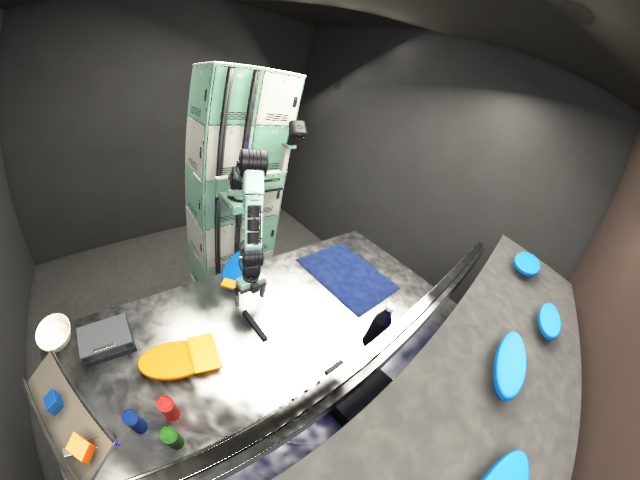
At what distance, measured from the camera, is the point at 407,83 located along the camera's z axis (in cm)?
183.5

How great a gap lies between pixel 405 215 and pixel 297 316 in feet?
5.012

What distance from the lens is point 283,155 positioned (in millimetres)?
1442

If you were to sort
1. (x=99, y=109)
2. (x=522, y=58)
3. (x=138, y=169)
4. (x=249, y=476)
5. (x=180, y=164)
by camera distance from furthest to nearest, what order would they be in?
(x=180, y=164), (x=138, y=169), (x=99, y=109), (x=522, y=58), (x=249, y=476)

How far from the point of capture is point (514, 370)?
0.382m

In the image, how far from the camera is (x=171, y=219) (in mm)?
2557

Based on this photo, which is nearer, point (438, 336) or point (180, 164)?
point (438, 336)

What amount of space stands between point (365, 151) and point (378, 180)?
0.310 meters

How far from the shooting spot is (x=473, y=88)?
57.51 inches

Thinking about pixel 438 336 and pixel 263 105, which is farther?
pixel 263 105

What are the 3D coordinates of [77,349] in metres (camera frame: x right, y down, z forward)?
(-0.893, 0.403, 0.597)

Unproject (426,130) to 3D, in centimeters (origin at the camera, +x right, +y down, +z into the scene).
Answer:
(86.0, -88.5, 185.2)

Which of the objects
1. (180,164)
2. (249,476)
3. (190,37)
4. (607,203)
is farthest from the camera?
(180,164)

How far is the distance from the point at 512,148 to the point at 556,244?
74.6 cm

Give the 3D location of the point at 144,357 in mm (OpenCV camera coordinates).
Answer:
(-597, 400, 681)

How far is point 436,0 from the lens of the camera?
3.158ft

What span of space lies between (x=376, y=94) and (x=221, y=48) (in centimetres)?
154.9

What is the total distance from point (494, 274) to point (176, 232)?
286.7 centimetres

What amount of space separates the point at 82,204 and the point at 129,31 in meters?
1.622

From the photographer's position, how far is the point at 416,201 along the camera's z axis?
6.862 feet

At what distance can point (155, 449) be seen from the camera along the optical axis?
1.520ft

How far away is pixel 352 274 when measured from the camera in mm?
1356

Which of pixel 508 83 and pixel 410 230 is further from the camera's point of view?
pixel 410 230
